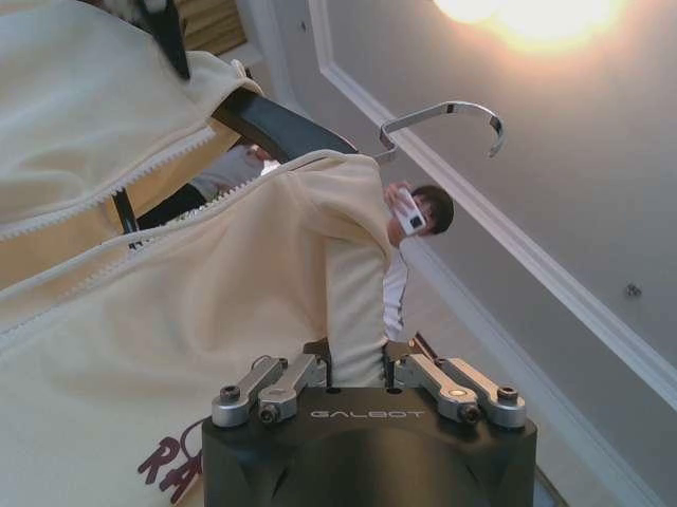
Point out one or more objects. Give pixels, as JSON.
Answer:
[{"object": "shirt", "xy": [359, 360]}]

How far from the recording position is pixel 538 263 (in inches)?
87.41

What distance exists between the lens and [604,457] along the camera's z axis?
2.570m

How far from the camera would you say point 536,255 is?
222.5cm

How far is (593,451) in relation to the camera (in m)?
2.599

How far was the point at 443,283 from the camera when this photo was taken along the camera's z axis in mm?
3246

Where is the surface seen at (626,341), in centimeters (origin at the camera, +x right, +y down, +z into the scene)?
(140.7, 41.0, 196.8)

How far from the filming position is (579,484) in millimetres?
2574

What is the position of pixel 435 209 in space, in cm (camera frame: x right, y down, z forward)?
(37.6, -17.3, 153.2)

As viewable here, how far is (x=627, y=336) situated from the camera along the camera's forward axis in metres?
1.964

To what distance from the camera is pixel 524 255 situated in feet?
7.434
